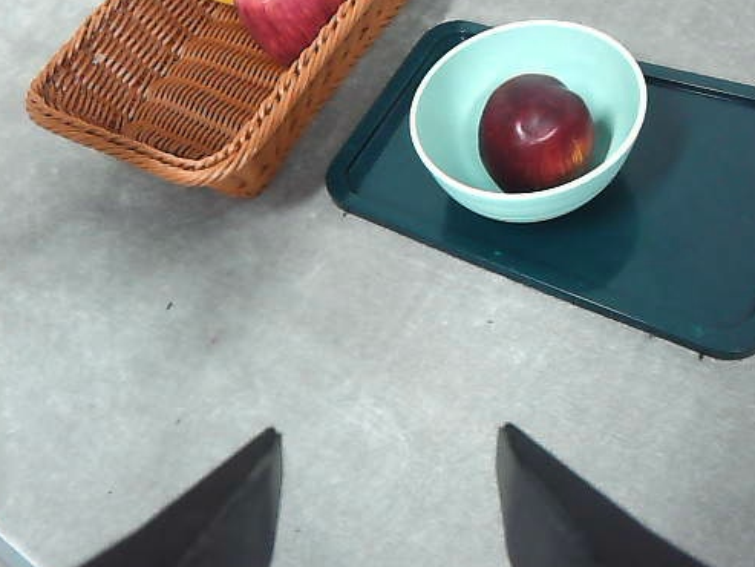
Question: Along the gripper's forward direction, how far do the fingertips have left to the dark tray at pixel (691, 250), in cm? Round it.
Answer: 24 cm.

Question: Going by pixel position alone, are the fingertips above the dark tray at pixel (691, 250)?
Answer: No.

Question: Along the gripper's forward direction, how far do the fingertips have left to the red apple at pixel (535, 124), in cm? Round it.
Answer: 25 cm.

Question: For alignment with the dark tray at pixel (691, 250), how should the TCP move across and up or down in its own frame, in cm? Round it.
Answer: 16 cm to the right, 4 cm down.

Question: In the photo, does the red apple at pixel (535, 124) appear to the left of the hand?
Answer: No.

